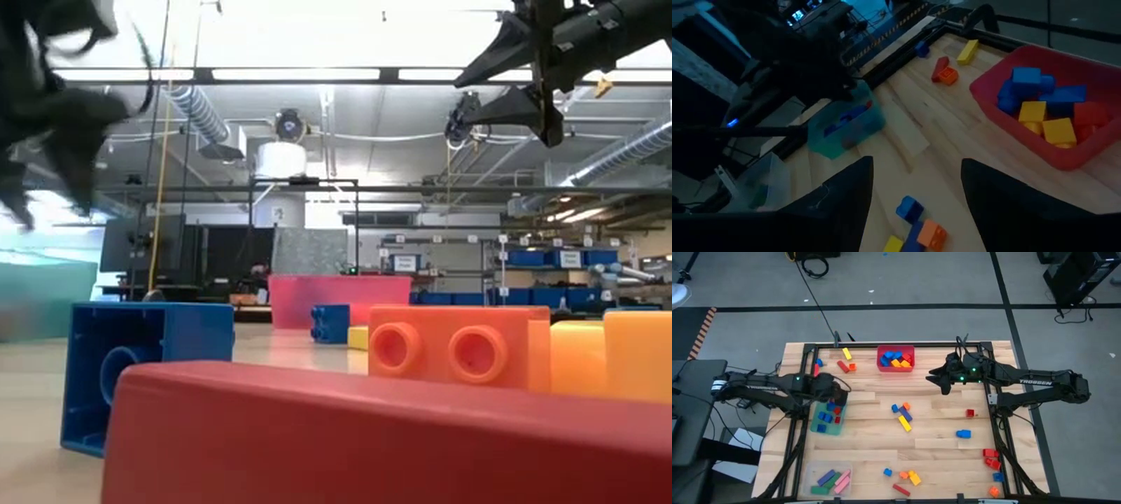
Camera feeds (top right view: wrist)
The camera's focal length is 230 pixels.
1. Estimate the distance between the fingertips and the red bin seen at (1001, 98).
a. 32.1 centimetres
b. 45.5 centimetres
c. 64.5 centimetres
a
